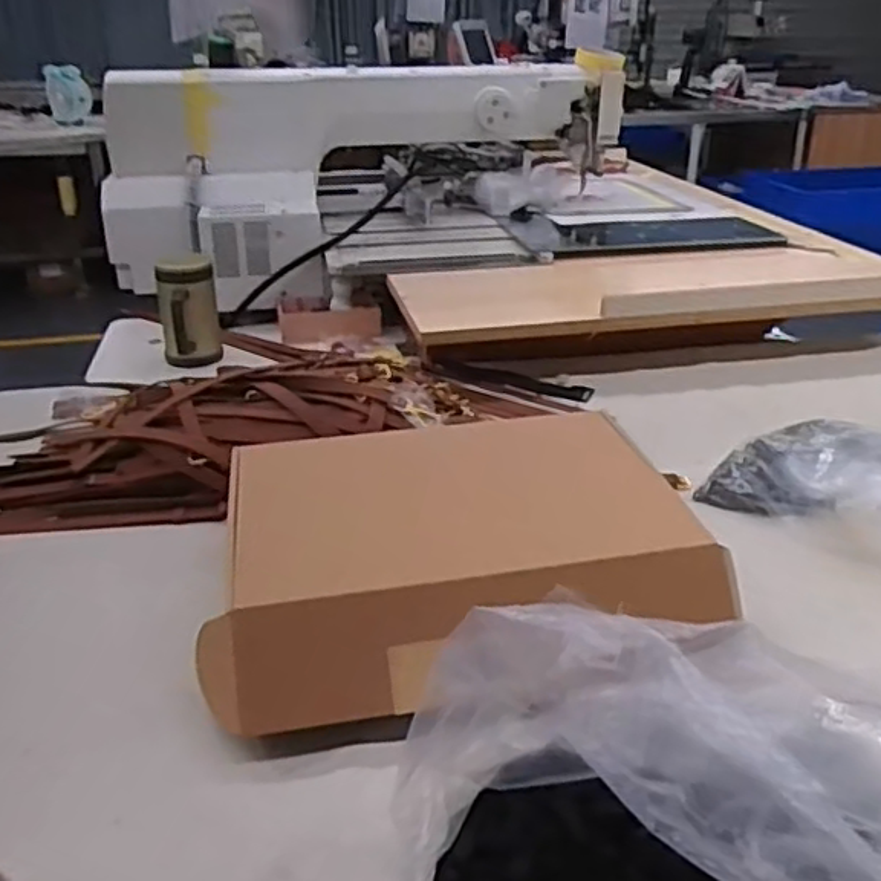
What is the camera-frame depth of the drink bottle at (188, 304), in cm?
114.5
